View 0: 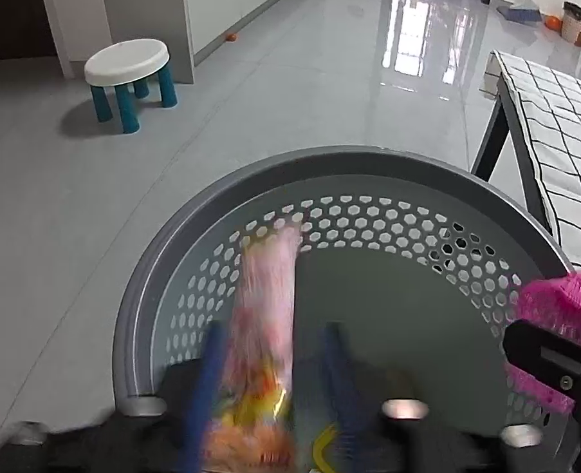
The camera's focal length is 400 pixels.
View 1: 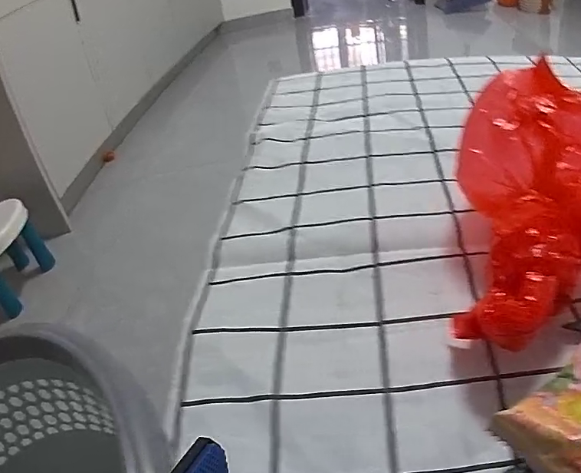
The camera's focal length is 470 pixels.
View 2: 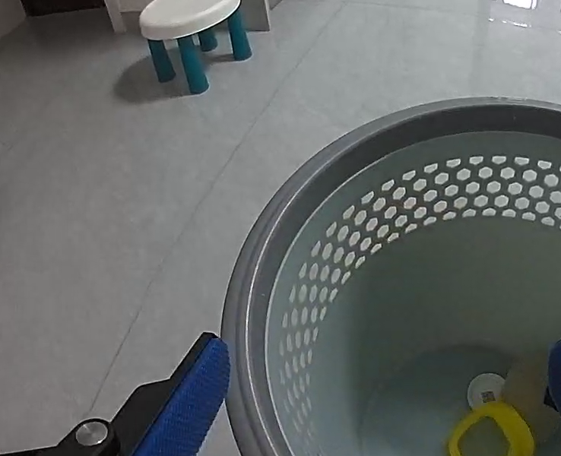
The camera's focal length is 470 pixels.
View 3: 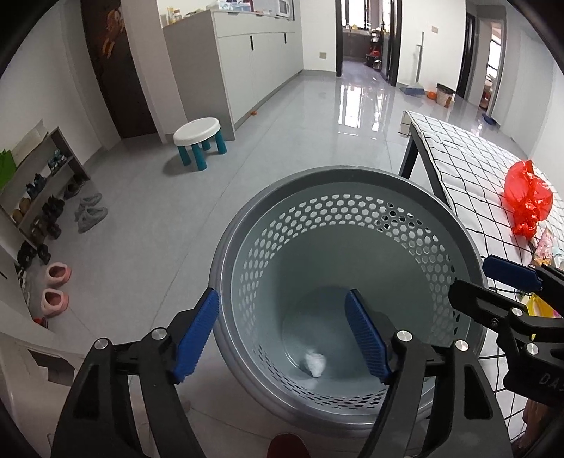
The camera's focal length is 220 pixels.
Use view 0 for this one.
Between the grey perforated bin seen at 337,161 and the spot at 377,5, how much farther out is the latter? The spot at 377,5 is farther from the camera than the grey perforated bin seen at 337,161 by 173 cm.
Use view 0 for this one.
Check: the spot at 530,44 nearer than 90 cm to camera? No
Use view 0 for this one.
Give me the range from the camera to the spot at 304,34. The scene depth at the spot at 304,34 is 160 cm.
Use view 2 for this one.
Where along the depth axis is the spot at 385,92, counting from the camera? As far as I can tell, the spot at 385,92 is 102 cm from the camera.
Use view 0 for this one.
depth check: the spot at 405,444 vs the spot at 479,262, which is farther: Of the spot at 405,444 and the spot at 479,262, the one sitting further away is the spot at 479,262.
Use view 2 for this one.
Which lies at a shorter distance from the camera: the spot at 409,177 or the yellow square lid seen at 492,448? Comparing the spot at 409,177 and the yellow square lid seen at 492,448, the smaller distance from the camera belongs to the spot at 409,177.
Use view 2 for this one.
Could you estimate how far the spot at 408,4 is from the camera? The spot at 408,4 sits 128 cm from the camera.
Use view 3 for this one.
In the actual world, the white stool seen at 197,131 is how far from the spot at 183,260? The actual distance between the white stool seen at 197,131 and the spot at 183,260 is close to 65 cm.
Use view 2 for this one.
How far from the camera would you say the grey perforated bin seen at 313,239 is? The grey perforated bin seen at 313,239 appears at a camera distance of 24 cm.
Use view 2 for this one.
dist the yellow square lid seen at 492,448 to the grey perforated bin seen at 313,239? From the yellow square lid seen at 492,448 to the grey perforated bin seen at 313,239 it is 24 cm.
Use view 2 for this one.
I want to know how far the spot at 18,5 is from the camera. The distance between the lens and the spot at 18,5 is 189 cm.
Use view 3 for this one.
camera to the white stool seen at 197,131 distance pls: The white stool seen at 197,131 has a depth from the camera of 93 cm.
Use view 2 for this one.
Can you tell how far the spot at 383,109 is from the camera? Relative to the camera, the spot at 383,109 sits at a depth of 98 cm.
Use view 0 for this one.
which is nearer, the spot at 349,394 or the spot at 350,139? Comparing the spot at 349,394 and the spot at 350,139, the smaller distance from the camera belongs to the spot at 349,394.
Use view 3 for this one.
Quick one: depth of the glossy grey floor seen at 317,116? The glossy grey floor seen at 317,116 sits 139 cm from the camera.
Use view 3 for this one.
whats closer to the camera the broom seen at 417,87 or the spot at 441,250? From the camera's viewpoint, the closer of the broom seen at 417,87 and the spot at 441,250 is the spot at 441,250.
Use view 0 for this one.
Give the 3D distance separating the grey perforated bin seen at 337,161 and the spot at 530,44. The distance separating the grey perforated bin seen at 337,161 and the spot at 530,44 is roughly 246 cm.
